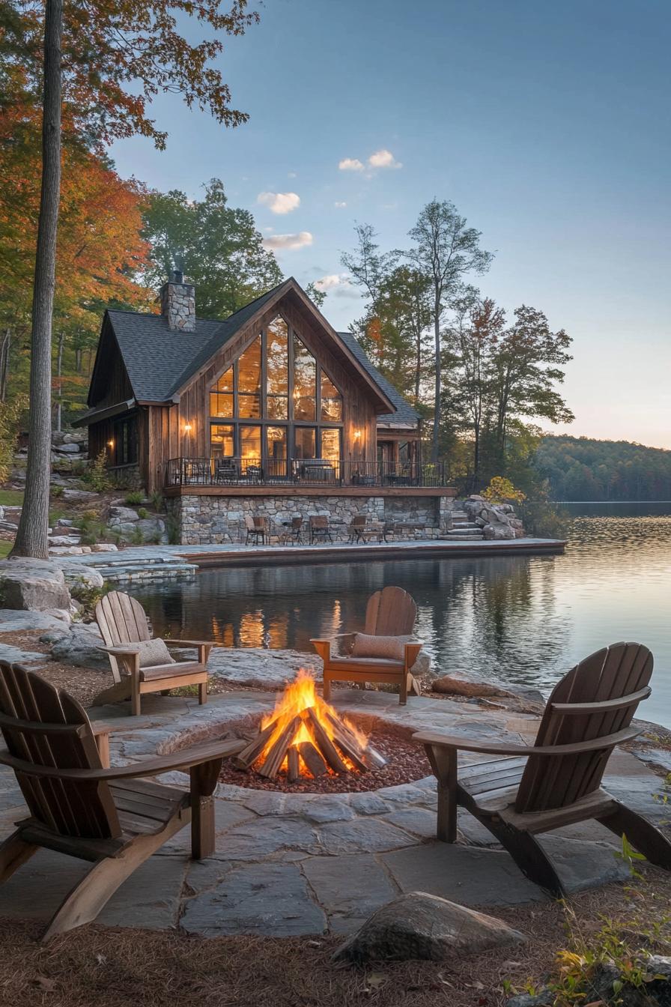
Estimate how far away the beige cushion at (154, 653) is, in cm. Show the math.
Opposite edges: (139, 666), (173, 658)
Real size ≈ 27.2 cm
Apparent size = √((173 − 139)² + (666 − 658)²) = 35 px
Focal length ≈ 690 px
Distance from the camera = focal length × real size ÷ apparent size = 690 × 27.2 ÷ 35 = 536.2 cm
